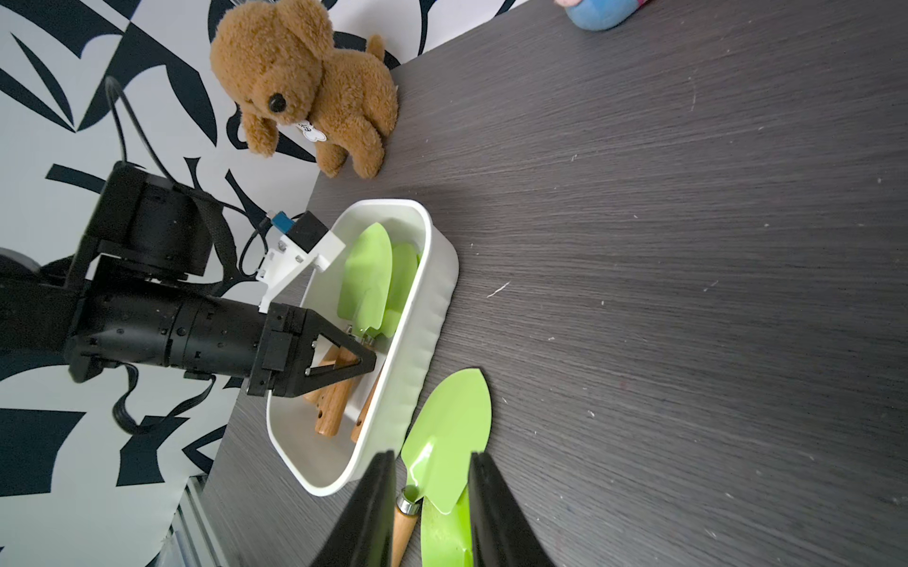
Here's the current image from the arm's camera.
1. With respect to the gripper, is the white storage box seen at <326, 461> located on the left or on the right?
Relative to the end effector, the white storage box falls on the left.
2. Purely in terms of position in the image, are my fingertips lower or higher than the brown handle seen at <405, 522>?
In the image, the fingertips appear higher than the brown handle seen at <405, 522>.
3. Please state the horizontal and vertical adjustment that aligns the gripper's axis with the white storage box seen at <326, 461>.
To center the white storage box seen at <326, 461> on the tool axis, the gripper moves 102 millimeters to the left and 175 millimeters down.
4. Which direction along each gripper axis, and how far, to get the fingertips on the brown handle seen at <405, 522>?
The fingertips will meet the brown handle seen at <405, 522> after a gripper-frame move of 26 millimeters to the left, 171 millimeters down and 79 millimeters forward.
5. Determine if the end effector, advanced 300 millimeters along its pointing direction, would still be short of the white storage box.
No
